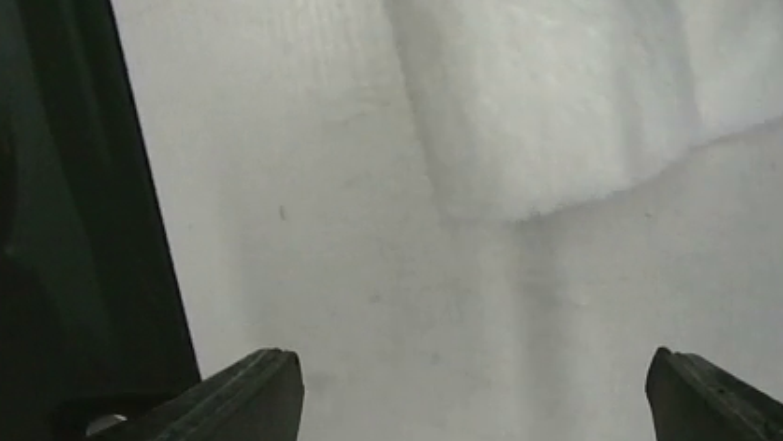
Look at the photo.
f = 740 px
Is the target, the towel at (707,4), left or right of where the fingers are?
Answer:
Right
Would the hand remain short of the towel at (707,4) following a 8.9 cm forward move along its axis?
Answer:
Yes
